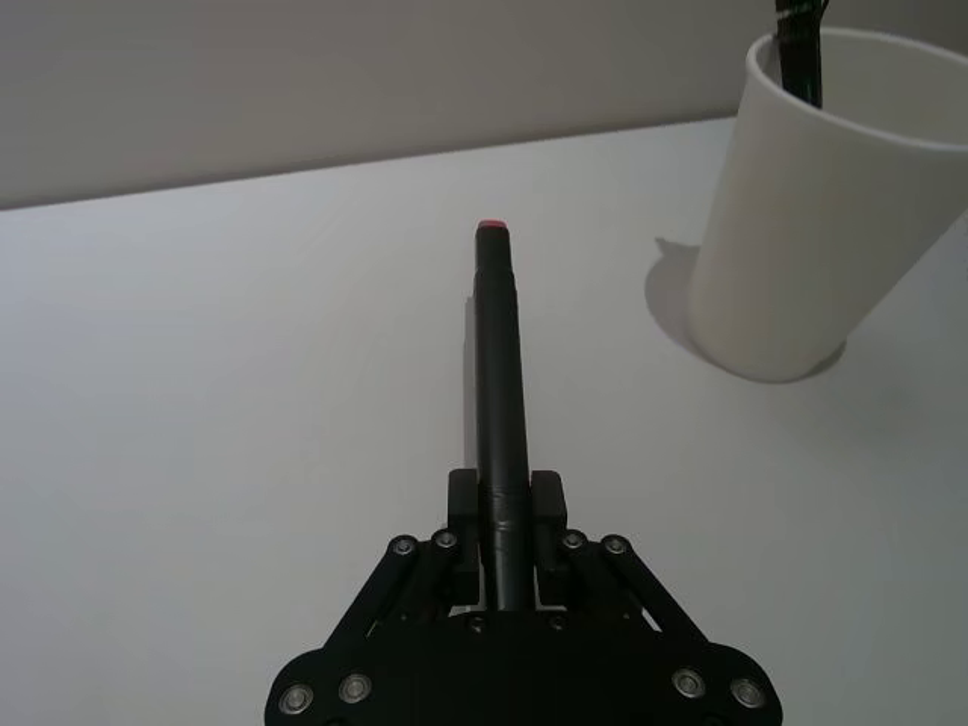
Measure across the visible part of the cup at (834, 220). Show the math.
True size ~ 13.1 cm
Edges: (795, 378), (881, 34)
Apparent size = sqrt((881 - 795)**2 + (378 - 34)**2) = 355 px
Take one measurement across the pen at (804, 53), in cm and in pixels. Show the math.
True size ~ 1.3 cm
Edges: (779, 53), (819, 53)
Apparent size = 819 - 779 = 40 px
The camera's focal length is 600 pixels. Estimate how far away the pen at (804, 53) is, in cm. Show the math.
Distance = focal length * true size / apparent size = 600 * 1.3 / 40 = 19.5 cm
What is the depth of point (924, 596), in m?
0.19
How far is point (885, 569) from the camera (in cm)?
19.6
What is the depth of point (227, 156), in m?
0.33
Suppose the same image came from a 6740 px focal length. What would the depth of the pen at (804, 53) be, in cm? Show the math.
Distance = focal length * true size / apparent size = 6740 * 1.3 / 40 = 219.1 cm
